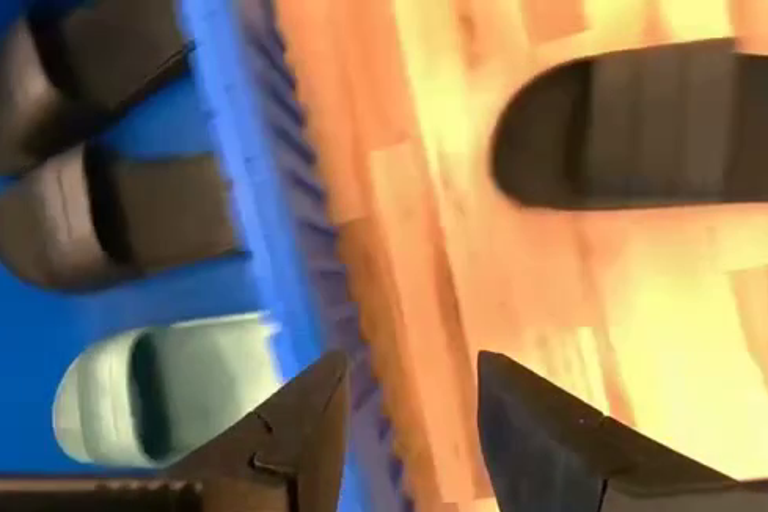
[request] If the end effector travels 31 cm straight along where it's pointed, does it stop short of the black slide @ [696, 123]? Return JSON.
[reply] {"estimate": false}
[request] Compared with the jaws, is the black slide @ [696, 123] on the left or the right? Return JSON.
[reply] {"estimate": "right"}
